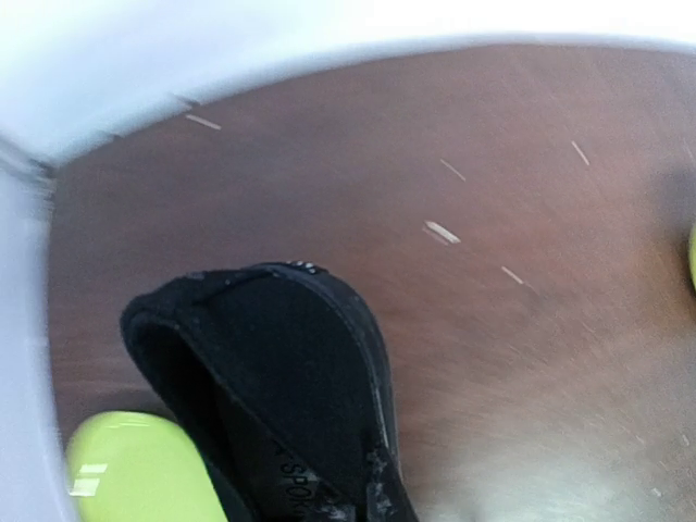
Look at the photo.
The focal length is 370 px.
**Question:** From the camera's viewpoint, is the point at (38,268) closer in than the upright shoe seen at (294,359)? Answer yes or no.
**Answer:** no

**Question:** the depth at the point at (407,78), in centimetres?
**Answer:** ~27.5 centimetres

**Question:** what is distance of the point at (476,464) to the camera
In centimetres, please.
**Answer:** ~20.9 centimetres

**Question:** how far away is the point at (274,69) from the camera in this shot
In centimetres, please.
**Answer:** ~28.9 centimetres

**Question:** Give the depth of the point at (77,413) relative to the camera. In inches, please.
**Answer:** ~9.2 inches

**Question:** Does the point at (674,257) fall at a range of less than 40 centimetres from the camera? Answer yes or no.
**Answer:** yes

